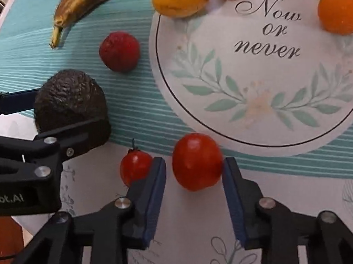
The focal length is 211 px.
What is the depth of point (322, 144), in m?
0.132
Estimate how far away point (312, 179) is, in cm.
12.8
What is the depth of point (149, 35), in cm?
17.9
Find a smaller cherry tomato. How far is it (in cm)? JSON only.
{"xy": [135, 165], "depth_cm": 13.4}
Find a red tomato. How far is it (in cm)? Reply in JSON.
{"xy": [197, 161], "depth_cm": 12.1}
